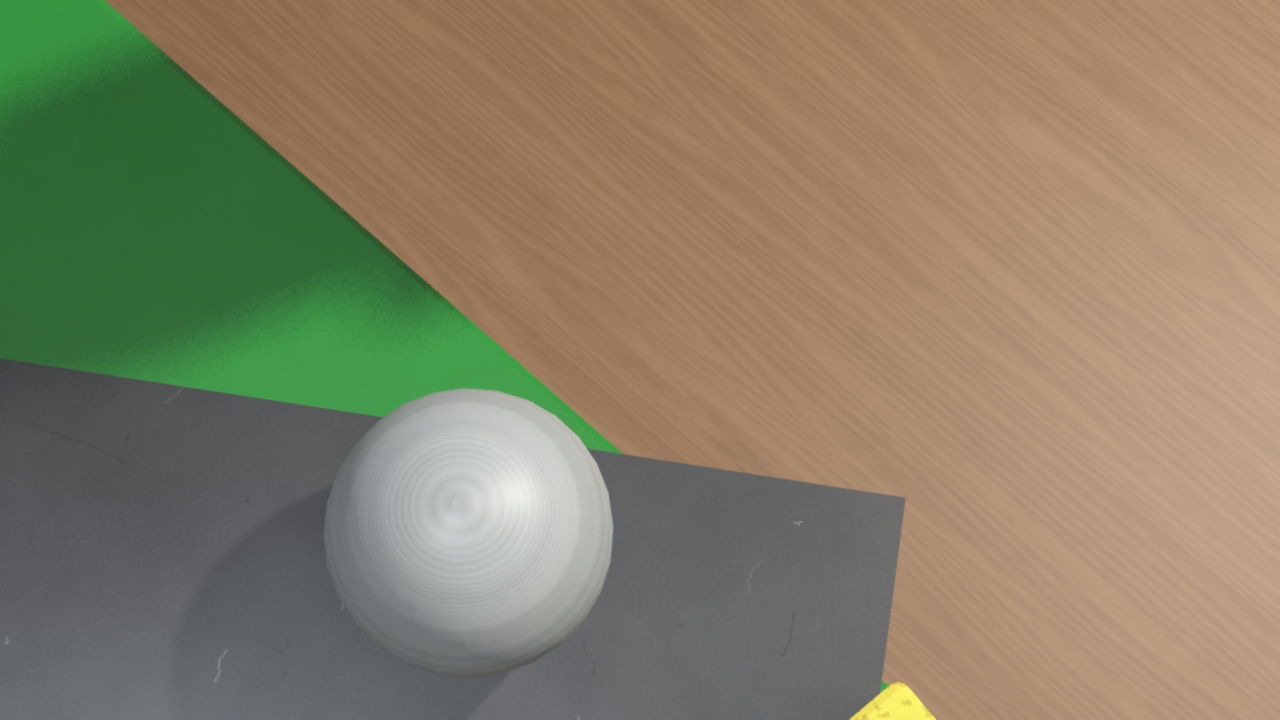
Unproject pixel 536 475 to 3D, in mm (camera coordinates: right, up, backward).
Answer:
(-23, -26, -523)

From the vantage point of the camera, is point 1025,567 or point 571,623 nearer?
point 571,623

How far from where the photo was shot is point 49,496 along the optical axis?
58.4 cm

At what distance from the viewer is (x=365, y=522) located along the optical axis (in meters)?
0.523

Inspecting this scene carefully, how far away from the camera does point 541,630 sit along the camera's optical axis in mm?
529

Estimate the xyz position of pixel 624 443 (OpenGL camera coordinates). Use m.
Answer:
(-0.008, -0.044, -1.256)

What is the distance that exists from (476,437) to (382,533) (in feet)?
0.097

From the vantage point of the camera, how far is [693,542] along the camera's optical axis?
1.909 feet

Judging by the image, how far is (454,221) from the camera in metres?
1.286

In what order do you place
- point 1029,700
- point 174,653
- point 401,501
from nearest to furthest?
point 401,501, point 174,653, point 1029,700

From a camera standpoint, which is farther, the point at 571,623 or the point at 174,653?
the point at 174,653

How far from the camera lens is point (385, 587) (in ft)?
1.711

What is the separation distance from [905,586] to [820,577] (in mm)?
667

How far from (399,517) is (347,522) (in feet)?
0.052

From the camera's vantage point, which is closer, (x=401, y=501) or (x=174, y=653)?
(x=401, y=501)

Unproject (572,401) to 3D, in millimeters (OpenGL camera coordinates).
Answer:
(-36, -22, -1261)

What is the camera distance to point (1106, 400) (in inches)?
49.73

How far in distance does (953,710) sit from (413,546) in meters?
0.749

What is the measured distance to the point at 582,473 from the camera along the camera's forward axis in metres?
0.534

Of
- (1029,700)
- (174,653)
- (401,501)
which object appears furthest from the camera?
(1029,700)

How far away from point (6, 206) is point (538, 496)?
0.577 feet

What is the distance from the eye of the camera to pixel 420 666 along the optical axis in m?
0.539

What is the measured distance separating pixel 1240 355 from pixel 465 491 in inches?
32.87
